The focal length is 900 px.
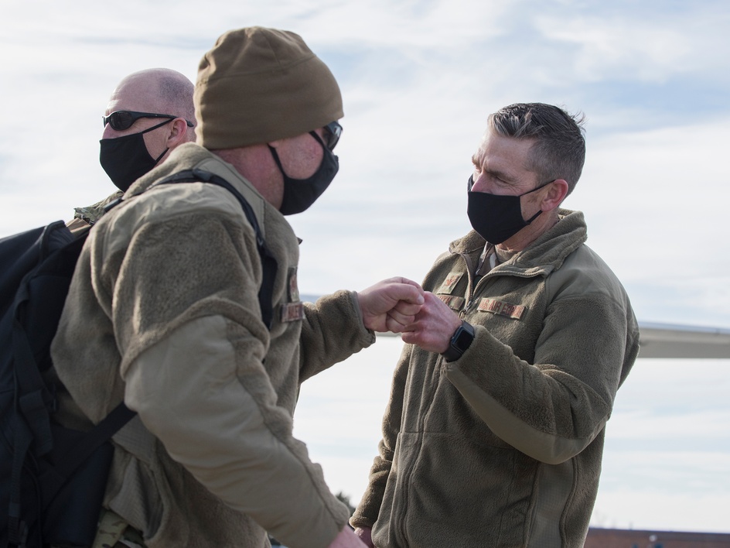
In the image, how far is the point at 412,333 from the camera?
3.20 meters

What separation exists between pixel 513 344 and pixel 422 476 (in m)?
0.64

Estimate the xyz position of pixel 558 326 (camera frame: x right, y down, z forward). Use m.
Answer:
(0.73, 0.20, 3.38)

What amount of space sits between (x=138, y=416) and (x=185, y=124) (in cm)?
236

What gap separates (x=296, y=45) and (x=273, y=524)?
4.26 ft

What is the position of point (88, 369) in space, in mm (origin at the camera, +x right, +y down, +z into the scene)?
(-679, 234, 2205)

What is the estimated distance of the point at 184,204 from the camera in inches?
82.9

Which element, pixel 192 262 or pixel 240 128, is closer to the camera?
pixel 192 262

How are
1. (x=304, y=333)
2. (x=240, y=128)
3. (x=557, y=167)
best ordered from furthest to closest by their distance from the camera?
(x=557, y=167) > (x=304, y=333) > (x=240, y=128)

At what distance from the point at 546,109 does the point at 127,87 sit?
6.54ft

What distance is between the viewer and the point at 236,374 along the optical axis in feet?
6.65

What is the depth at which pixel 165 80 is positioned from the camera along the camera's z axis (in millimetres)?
4411

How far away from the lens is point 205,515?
2.30 m

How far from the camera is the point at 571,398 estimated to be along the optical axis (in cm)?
324

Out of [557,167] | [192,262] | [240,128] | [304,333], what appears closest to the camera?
[192,262]

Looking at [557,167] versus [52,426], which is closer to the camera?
[52,426]

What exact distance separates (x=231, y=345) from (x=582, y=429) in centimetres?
168

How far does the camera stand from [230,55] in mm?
2460

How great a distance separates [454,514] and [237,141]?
177cm

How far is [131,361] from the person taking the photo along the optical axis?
79.4 inches

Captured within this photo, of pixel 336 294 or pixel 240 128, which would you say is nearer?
pixel 240 128

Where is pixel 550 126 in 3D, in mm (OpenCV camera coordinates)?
(784, -623, 3807)

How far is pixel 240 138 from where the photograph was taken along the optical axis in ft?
8.06
